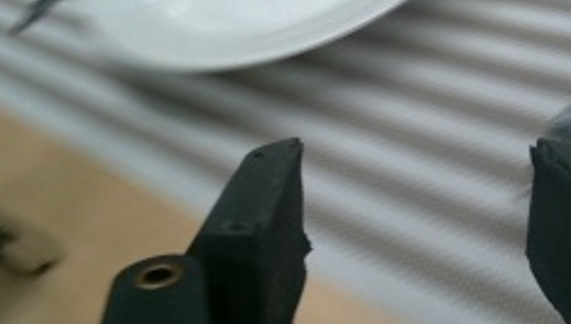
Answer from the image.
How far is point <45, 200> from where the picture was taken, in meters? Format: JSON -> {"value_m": 0.258}
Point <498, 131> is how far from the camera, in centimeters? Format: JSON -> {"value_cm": 19.1}
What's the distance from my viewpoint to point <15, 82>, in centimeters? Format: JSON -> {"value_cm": 32.3}
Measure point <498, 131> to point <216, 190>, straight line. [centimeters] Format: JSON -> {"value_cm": 11.4}
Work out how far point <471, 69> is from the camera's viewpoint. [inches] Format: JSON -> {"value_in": 8.4}
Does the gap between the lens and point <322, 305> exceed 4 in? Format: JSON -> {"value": true}
